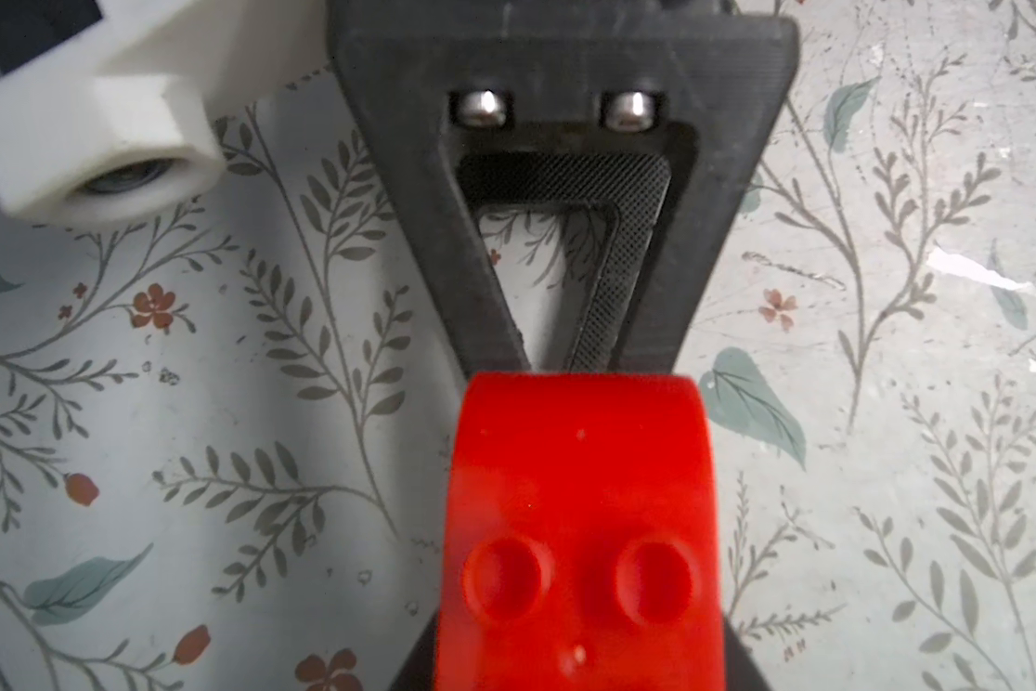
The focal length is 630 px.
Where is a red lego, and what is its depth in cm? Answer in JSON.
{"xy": [581, 592], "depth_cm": 7.1}
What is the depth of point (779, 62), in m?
0.100
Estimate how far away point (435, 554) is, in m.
0.162
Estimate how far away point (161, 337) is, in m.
0.178
